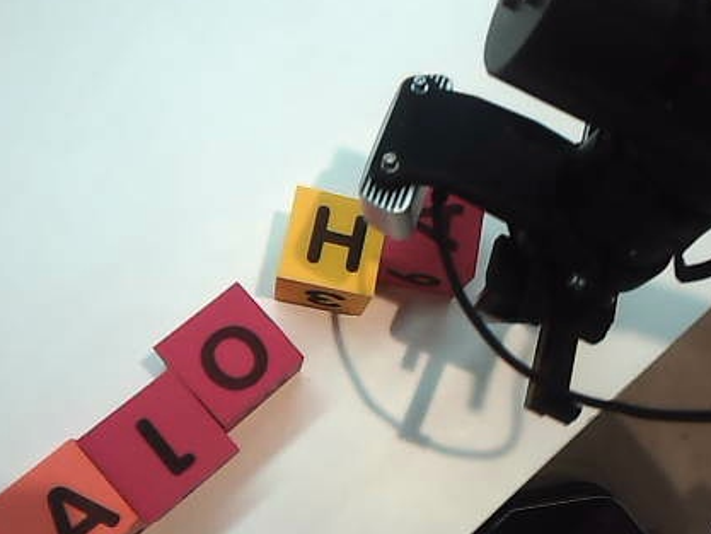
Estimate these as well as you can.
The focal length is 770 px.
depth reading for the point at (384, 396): 436 mm
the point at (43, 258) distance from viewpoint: 436 mm
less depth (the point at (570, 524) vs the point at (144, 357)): the point at (144, 357)
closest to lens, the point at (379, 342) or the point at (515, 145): the point at (515, 145)
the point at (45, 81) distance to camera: 462 mm
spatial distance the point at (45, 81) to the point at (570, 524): 969 mm
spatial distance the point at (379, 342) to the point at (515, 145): 168 mm
